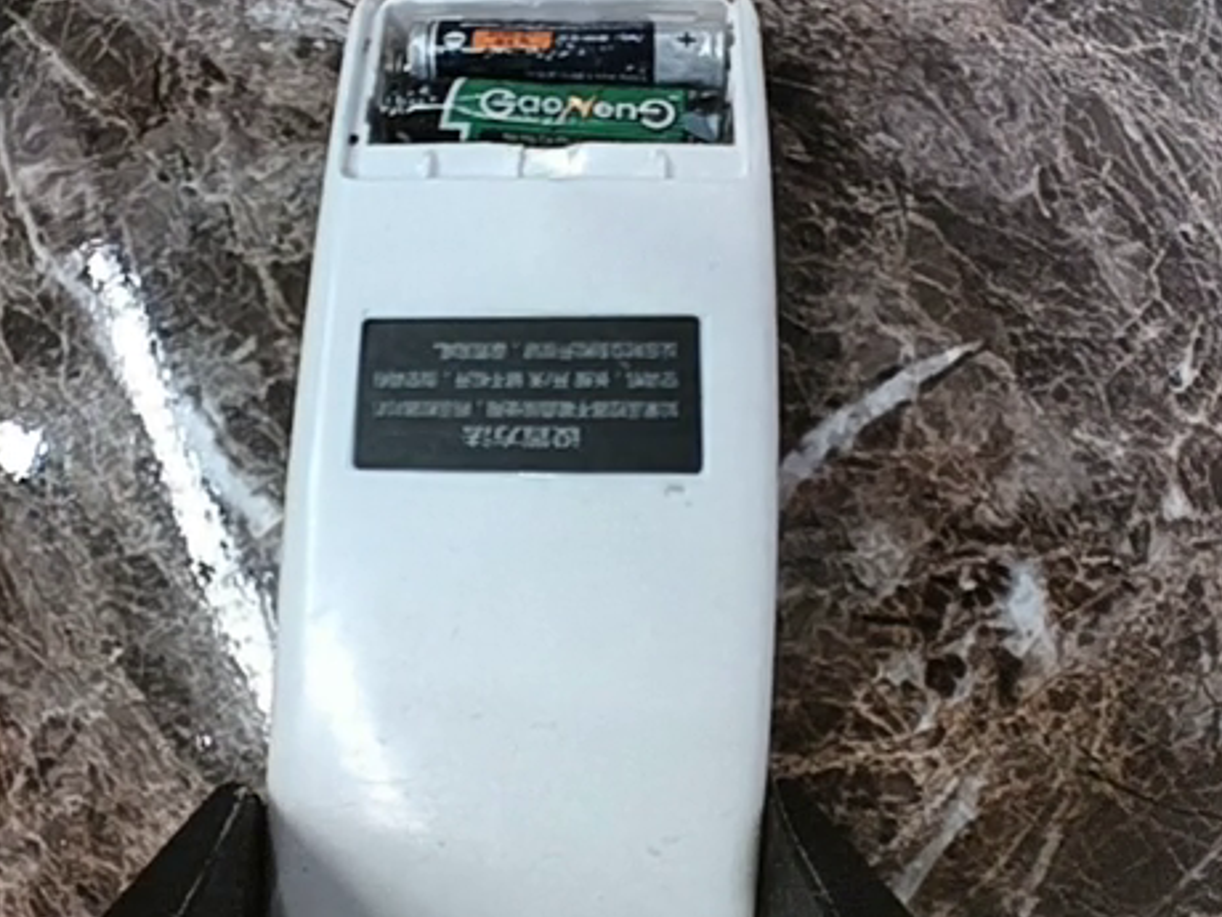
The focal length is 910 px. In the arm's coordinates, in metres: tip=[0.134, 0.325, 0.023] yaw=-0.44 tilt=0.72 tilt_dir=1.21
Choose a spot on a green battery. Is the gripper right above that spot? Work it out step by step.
Green battery: pixel (519, 112)
Going straight down, the gripper lands at: (507, 831)
Offset right in the picture ≈ 0.003 m
Offset up in the picture ≈ 0.083 m
Picture right, in the arm's axes = (cos(yaw), sin(yaw)) = (cos(-0.44), sin(-0.44)) = (0.905, -0.426)
Picture up, in the arm's axes = (-sin(yaw), cos(yaw)) = (0.426, 0.905)
Move = offset right * picture right + offset up * picture up = 0.003 * (0.905, -0.426) + 0.083 * (0.426, 0.905) = (0.038, 0.074) m
New position = tip + move = (0.134, 0.325) + (0.038, 0.074) = (0.172, 0.399) m
Distance to move = sqrt(0.038^2 + 0.074^2) = 0.083 m
Lined up (within 0.02 m)? 0.083 >= 0.02, so no
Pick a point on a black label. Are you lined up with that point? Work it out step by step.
Black label: pixel (490, 394)
Going straight down, the gripper lands at: (507, 831)
Offset right in the picture ≈ 0.000 m
Offset up in the picture ≈ 0.047 m
Picture right, in the arm's axes = (cos(yaw), sin(yaw)) = (cos(-0.44), sin(-0.44)) = (0.905, -0.426)
Picture up, in the arm's axes = (-sin(yaw), cos(yaw)) = (0.426, 0.905)
Move = offset right * picture right + offset up * picture up = 0.000 * (0.905, -0.426) + 0.047 * (0.426, 0.905) = (0.020, 0.043) m
New position = tip + move = (0.134, 0.325) + (0.020, 0.043) = (0.154, 0.368) m
Distance to move = sqrt(0.020^2 + 0.043^2) = 0.047 m
Lined up (within 0.02 m)? 0.047 >= 0.02, so no
